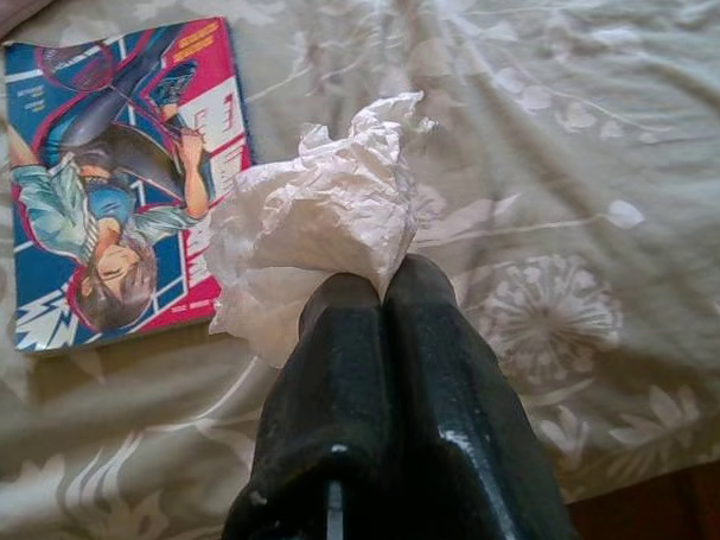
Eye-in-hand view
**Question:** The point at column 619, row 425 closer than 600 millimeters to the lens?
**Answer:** yes

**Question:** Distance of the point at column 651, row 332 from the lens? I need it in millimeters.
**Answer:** approximately 293 millimeters

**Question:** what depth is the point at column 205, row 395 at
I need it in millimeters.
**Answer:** approximately 279 millimeters

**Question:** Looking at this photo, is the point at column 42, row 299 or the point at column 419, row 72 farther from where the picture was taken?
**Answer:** the point at column 419, row 72

